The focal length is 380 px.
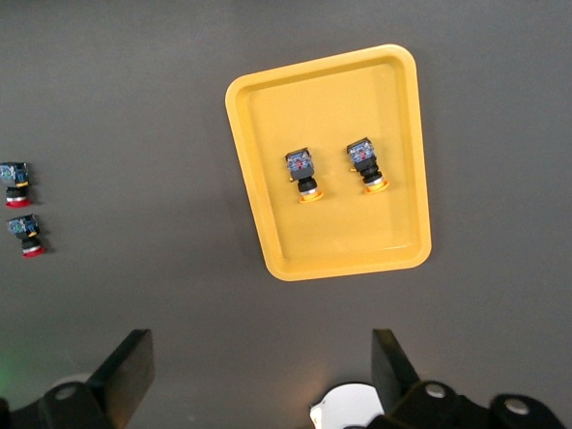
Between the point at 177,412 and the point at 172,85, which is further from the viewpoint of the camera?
the point at 177,412

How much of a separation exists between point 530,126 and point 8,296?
1.008 meters

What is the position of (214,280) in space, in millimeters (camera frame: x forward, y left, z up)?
(689, 133, -122)

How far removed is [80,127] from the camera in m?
0.614

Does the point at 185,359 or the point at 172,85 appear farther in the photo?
the point at 185,359

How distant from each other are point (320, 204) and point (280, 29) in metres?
0.265

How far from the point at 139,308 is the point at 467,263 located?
609 millimetres

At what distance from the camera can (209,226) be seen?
2.130 ft

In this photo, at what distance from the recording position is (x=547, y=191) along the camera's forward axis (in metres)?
0.551

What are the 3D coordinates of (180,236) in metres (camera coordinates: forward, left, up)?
(0.664, 0.189, -0.039)

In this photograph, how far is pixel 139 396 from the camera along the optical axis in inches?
5.43

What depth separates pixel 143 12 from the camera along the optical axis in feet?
1.756

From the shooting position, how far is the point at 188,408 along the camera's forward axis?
2.696 ft

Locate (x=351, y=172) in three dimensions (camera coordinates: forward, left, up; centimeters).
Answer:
(57.9, -10.0, 6.5)

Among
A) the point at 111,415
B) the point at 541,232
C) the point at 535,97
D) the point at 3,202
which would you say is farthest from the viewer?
the point at 3,202

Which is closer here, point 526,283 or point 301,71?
point 301,71

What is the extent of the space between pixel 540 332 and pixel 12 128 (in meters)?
0.972

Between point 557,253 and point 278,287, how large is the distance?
0.449m

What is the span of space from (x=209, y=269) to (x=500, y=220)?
0.490 m

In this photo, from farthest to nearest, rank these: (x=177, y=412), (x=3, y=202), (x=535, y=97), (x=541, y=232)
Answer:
(x=177, y=412) → (x=3, y=202) → (x=541, y=232) → (x=535, y=97)

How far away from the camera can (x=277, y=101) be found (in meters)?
0.554

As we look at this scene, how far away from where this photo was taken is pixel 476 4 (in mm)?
478

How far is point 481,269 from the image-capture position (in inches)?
24.00
